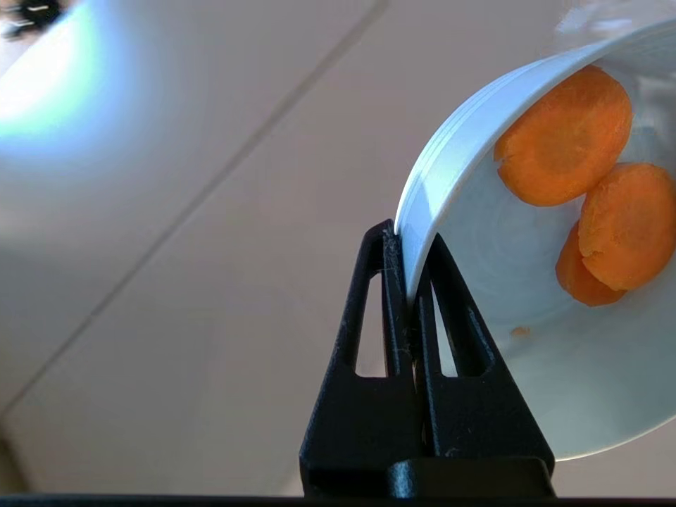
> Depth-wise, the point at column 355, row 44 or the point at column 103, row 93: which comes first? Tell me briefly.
Pretty sure it's the point at column 355, row 44.
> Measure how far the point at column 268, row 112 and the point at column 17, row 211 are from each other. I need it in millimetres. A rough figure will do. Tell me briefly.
I'd say 290 mm.
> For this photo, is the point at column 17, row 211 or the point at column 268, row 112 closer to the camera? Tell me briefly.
Pretty sure it's the point at column 268, row 112.
